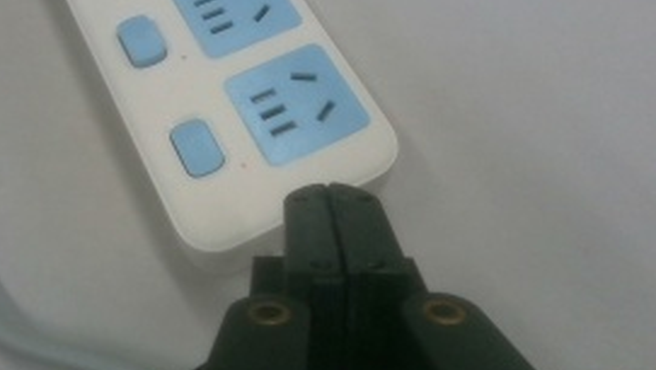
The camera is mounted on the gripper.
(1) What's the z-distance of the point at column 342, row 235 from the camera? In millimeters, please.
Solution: The distance from the camera to the point at column 342, row 235 is 90 millimeters.
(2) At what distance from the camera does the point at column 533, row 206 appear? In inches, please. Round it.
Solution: The distance between the lens and the point at column 533, row 206 is 7 inches.
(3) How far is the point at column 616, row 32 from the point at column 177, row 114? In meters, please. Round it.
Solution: The vector from the point at column 616, row 32 to the point at column 177, row 114 has a length of 0.18 meters.
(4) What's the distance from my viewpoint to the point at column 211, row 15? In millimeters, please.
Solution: Seen from the camera, the point at column 211, row 15 lies at a depth of 169 millimeters.
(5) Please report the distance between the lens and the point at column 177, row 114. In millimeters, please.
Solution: Along the camera's viewing axis, the point at column 177, row 114 is 154 millimeters out.
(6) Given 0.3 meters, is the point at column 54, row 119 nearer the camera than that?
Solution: Yep
